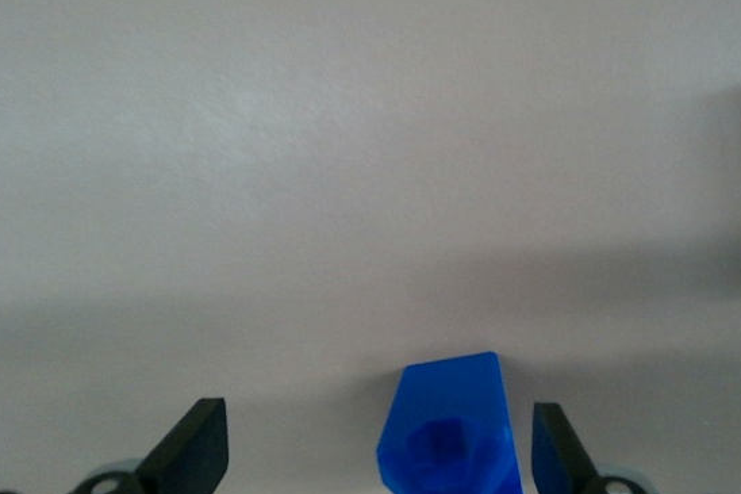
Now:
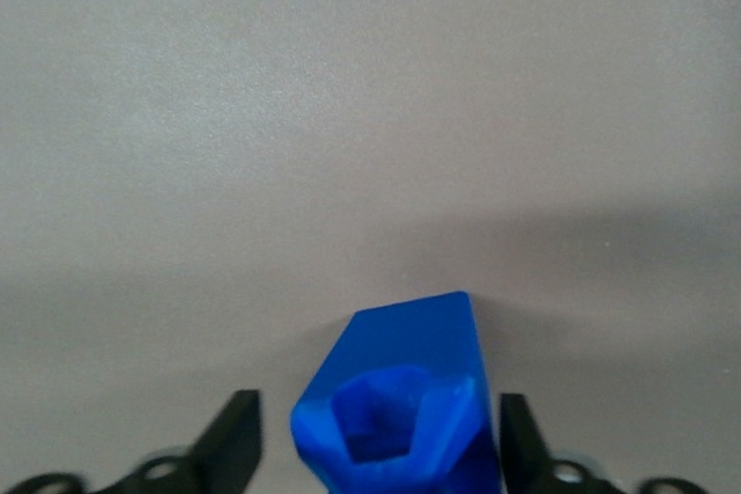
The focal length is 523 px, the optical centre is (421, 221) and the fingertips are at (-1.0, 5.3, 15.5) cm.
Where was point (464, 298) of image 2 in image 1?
[494, 358]
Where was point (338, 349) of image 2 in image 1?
[400, 397]
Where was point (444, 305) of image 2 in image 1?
[479, 363]
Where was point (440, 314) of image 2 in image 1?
[476, 371]
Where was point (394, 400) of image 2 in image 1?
[449, 442]
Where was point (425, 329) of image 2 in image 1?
[466, 384]
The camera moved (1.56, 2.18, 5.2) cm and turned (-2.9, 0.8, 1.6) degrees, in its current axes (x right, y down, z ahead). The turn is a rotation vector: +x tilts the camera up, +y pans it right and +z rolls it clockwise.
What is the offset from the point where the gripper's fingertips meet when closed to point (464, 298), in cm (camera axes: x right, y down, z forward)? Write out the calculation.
Match in image 1: (494, 358)
Lens distortion: small
Without the rotation = (494, 358) rotated by (2.9, -0.8, -1.6) degrees = (489, 328)
Parallax in y = 328 - 298 = 30 px
Pixels from centre = 328 - 221 = 107 px
Depth = (focal length * move down - pixels from centre * move ahead) / parallax = (523 * 2.18 - 107 * 5.2) / 30 = (1140.14 - 556.4) / 30 = 583.74 / 30 = 19.5 cm
Right of the camera = (x - centre x) * depth / focal length = (464 - 421) * 19.5 / 523 = 1.6 cm
Down from the camera = (y - centre y) * depth / focal length = (298 - 221) * 19.5 / 523 = 2.9 cm
Offset = (right, down, depth) - fingertips = (1.6, 2.9, 19.5) - (-1.0, 5.3, 15.5) = (2.6, -2.4, 4.0) cm
Between the fingers? no
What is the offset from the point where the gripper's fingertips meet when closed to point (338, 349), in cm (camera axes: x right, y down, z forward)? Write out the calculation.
Match in image 1: (400, 397)
Lens distortion: small
Without the rotation = (400, 397) rotated by (2.9, -0.8, -1.6) degrees = (398, 369)
Parallax in x = 398 - 338 = 60 px
Pixels from centre = 398 - 421 = -23 px
Depth = (focal length * move right - pixels from centre * move ahead) / parallax = (523 * 1.56 - (-23) * 5.2) / 60 = (815.88 - (-119.6)) / 60 = 935.48 / 60 = 15.6 cm
Right of the camera = (x - centre x) * depth / focal length = (338 - 421) * 15.6 / 523 = -2.5 cm
Down from the camera = (y - centre y) * depth / focal length = (349 - 221) * 15.6 / 523 = 3.8 cm
Offset = (right, down, depth) - fingertips = (-2.5, 3.8, 15.6) - (-1.0, 5.3, 15.5) = (-1.5, -1.5, 0.1) cm
Between the fingers? maybe
